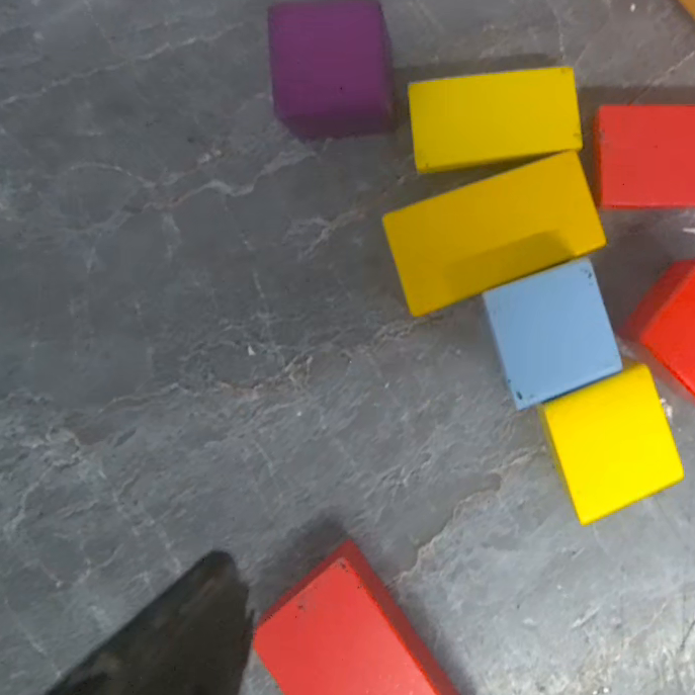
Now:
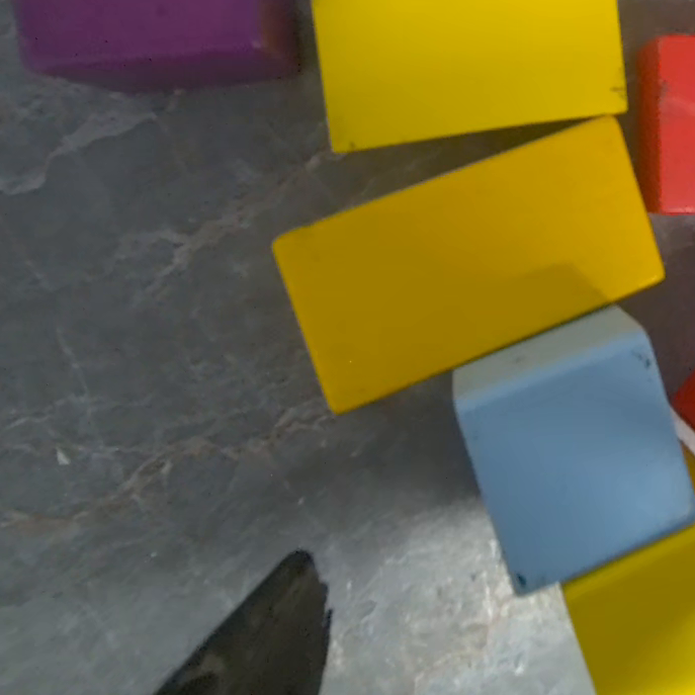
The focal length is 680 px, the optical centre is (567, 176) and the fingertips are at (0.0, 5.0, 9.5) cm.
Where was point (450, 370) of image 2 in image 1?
[481, 293]
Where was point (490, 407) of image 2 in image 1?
[503, 302]
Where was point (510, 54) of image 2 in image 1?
[514, 116]
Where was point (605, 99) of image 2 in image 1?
[569, 141]
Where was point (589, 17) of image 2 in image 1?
[559, 96]
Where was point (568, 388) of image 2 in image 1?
[546, 293]
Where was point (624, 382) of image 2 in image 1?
[578, 291]
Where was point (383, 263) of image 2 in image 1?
[444, 228]
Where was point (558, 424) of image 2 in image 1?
[542, 315]
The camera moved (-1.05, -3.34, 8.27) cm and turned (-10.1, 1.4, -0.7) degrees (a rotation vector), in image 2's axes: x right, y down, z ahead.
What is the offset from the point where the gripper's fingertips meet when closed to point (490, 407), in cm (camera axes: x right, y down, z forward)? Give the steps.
In image 1: (503, 302)
Lens distortion: small
With the camera's turn undone = (503, 302) rotated by (10.1, -1.4, 0.7) degrees = (487, 180)
Parallax in y = 180 - 407 = -227 px
Pixels from centre = 180 - 176 = 4 px
Depth = (focal length * move down - pixels from centre * move ahead) / parallax = (680 * (-3.34) - 4 * 8.27) / (-227) = (-2271.2 - 33.08) / (-227) = -2304.28 / (-227) = 10.2 cm
Right of the camera: about -1.1 cm
Down from the camera: about 3.2 cm
Offset = (right, down, depth) - fingertips = (-1.1, 3.2, 10.2) - (0.0, 5.0, 9.5) = (-1.1, -1.8, 0.7) cm
Is that point where the fingertips would close? maybe
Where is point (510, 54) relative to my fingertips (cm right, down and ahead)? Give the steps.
In image 1: (514, 116)
Lens distortion: small
With the camera's turn undone = (514, 116) rotated by (10.1, -1.4, 0.7) degrees = (497, -9)
Parallax in y = -9 - 54 = -63 px
Pixels from centre = -9 - 176 = -185 px
Depth = (focal length * move down - pixels from centre * move ahead) / parallax = (680 * (-3.34) - (-185) * 8.27) / (-63) = (-2271.2 - (-1529.95)) / (-63) = -741.25 / (-63) = 11.8 cm
Right of the camera = (x - centre x) * depth / focal length = (510 - 567) * 11.8 / 680 = -1.0 cm
Down from the camera = (y - centre y) * depth / focal length = (54 - 176) * 11.8 / 680 = -2.1 cm
Offset = (right, down, depth) - fingertips = (-1.0, -2.1, 11.8) - (0.0, 5.0, 9.5) = (-1.0, -7.1, 2.3) cm
Is that point where the fingertips would close? no
